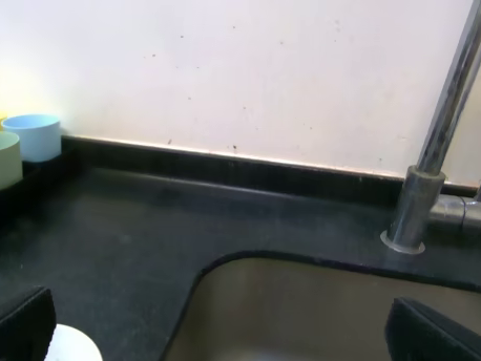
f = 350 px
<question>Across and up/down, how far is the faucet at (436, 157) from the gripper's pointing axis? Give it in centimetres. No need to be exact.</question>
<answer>right by 21 cm / down by 6 cm</answer>
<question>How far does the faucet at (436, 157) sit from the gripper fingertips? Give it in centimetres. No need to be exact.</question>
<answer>33 cm</answer>
